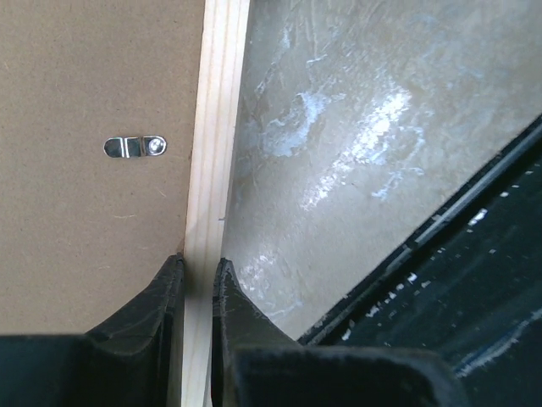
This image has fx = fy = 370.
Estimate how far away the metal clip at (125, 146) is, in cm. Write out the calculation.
Actual size ≈ 2.7 cm
Opposite edges: (104, 148), (166, 145)
Size in the image = √((166 - 104)² + (148 - 145)²) = 62 px
Distance from the camera = focal length × actual size / size in the image = 370 × 2.7 / 62 = 16.1 cm
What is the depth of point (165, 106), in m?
0.152
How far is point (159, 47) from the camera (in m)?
0.145
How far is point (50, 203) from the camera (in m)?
0.169
